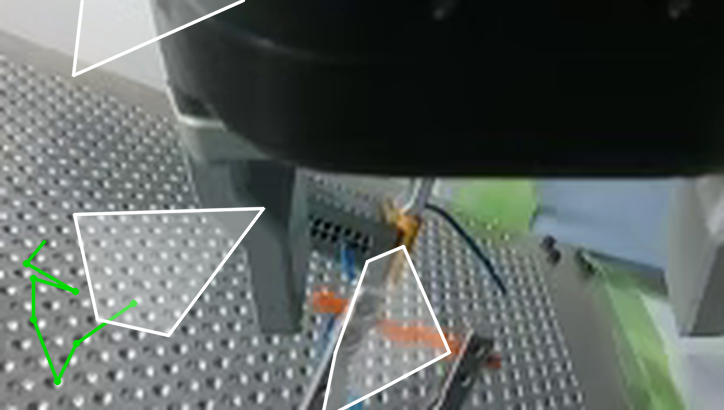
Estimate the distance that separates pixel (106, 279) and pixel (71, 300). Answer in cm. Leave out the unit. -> 3.2
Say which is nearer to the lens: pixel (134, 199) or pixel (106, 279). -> pixel (106, 279)
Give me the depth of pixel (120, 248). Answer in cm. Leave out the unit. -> 56.7
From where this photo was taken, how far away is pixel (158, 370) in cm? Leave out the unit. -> 46.8
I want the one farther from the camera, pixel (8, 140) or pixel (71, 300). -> pixel (8, 140)
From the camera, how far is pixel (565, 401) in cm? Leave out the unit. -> 59.2
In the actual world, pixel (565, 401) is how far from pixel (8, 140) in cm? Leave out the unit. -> 36.1
